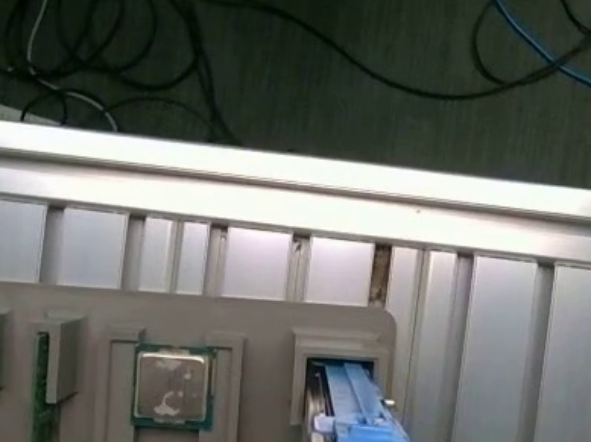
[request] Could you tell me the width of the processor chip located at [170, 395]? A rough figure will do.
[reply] Around 34 millimeters, I'd say.
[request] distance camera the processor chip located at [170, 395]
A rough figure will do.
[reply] Depth: 270 millimeters.
